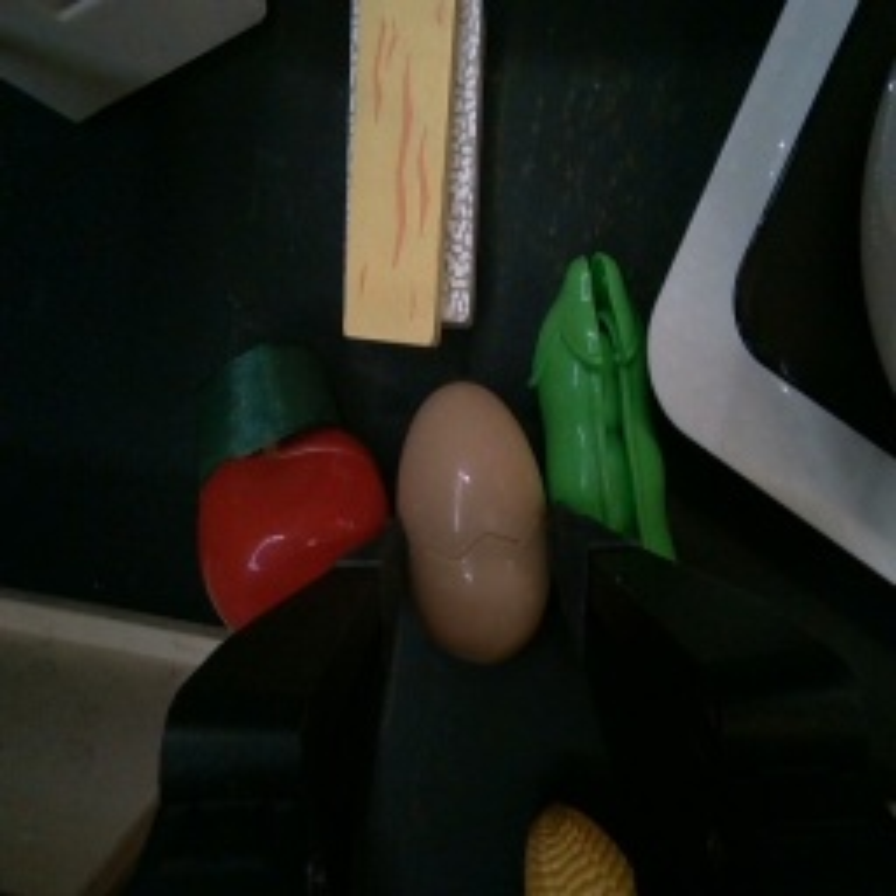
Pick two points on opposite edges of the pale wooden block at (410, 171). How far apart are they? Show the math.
Actual size ~ 3.7 cm
Edge pixels: (346, 170), (476, 174)
Size in the image = sqrt((476 - 346)**2 + (174 - 170)**2) = 130 px
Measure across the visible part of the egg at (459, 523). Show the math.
Actual size ~ 3.8 cm
Edge pixels: (401, 526), (544, 519)
Size in the image = sqrt((544 - 401)**2 + (526 - 519)**2) = 143 px
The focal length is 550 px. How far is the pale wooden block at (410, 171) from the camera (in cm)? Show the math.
Distance = focal length * actual size / size in the image = 550 * 3.7 / 130 = 15.7 cm
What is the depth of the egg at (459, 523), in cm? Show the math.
Distance = focal length * actual size / size in the image = 550 * 3.8 / 143 = 14.6 cm
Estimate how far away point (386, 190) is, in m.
0.151
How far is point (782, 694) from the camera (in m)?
0.070
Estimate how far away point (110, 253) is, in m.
0.202
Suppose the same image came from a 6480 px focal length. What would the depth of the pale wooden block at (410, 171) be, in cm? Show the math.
Distance = focal length * actual size / size in the image = 6480 * 3.7 / 130 = 184.4 cm
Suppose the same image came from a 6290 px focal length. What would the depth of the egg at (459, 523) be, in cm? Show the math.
Distance = focal length * actual size / size in the image = 6290 * 3.8 / 143 = 167.1 cm
